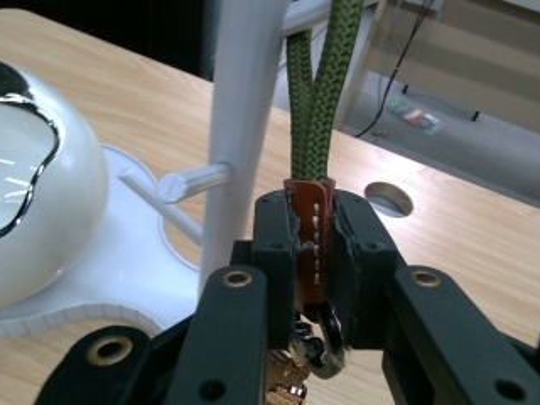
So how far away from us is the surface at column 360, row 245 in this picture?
It's 0.077 m away.
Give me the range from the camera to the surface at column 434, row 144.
I'd say 1.700 m.
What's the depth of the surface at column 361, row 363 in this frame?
The depth is 0.232 m.
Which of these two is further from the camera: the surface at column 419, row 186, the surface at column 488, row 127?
The surface at column 488, row 127, I'd say.
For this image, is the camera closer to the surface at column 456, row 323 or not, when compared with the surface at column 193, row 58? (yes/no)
Yes.
